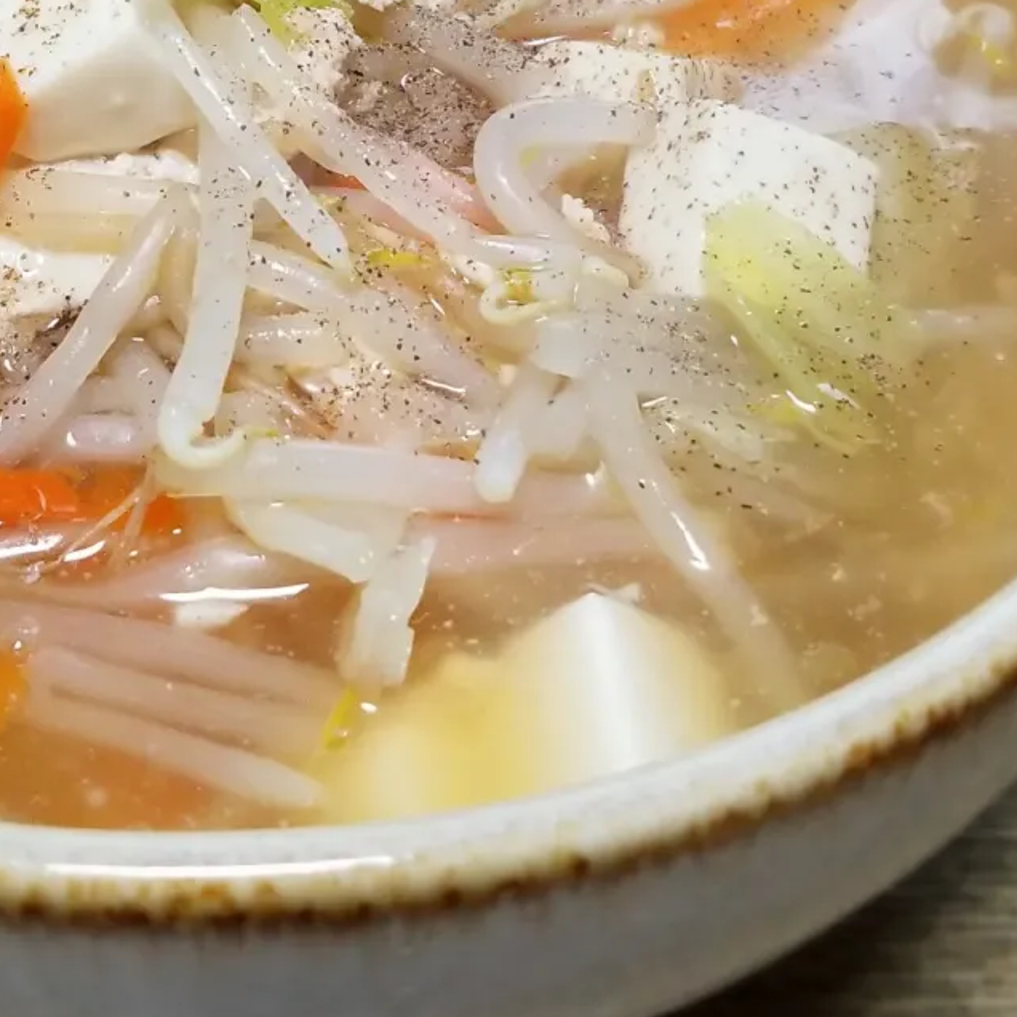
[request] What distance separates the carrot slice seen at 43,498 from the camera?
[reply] 9.4 inches
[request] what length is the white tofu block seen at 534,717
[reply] 1.3 inches
